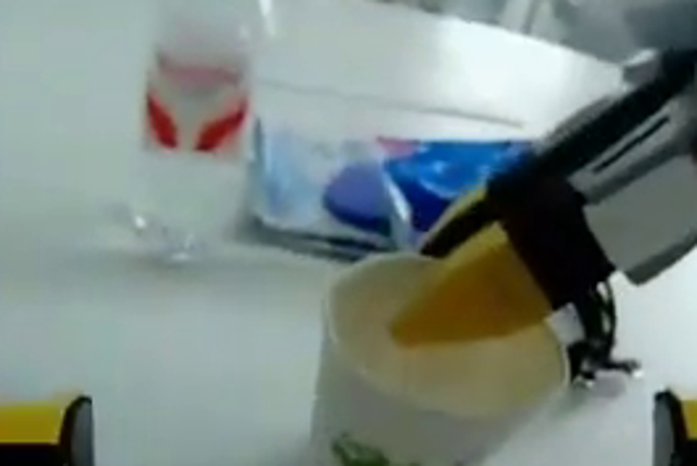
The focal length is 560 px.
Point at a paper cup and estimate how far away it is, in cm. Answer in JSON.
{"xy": [411, 422], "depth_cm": 13.0}
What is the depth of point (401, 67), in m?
0.716
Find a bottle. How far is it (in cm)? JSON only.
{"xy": [216, 3], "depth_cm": 21.9}
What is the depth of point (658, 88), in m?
0.170
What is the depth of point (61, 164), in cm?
31.5
